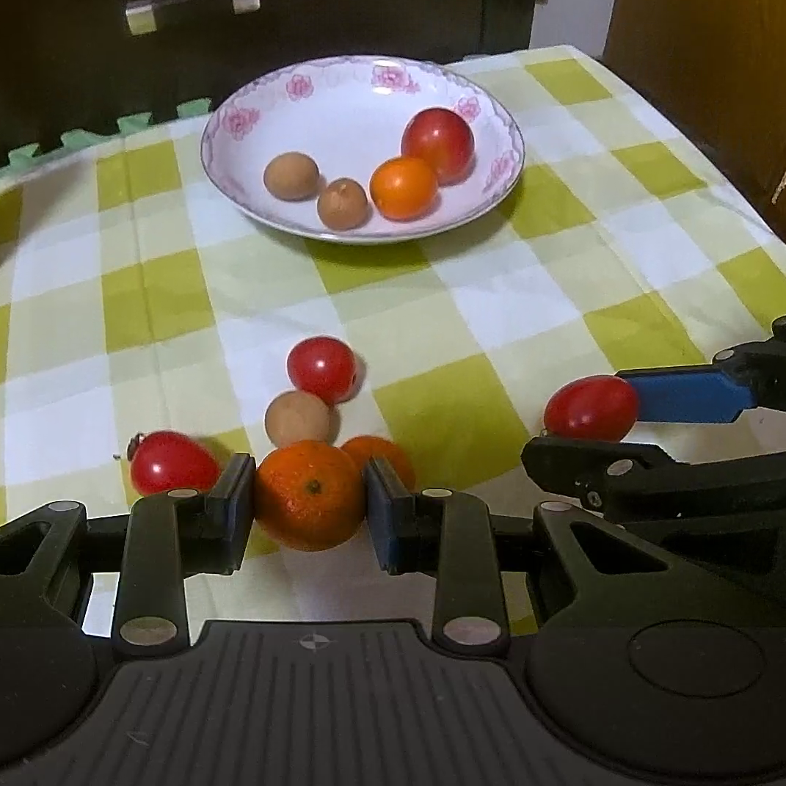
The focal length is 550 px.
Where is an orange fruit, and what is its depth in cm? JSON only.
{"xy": [308, 487], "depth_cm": 14.0}
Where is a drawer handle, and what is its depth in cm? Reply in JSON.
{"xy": [177, 6], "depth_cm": 30.6}
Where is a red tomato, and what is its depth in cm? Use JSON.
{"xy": [594, 408], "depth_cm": 15.6}
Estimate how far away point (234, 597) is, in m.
0.184
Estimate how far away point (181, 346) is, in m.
0.252
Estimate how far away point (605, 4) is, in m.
0.749
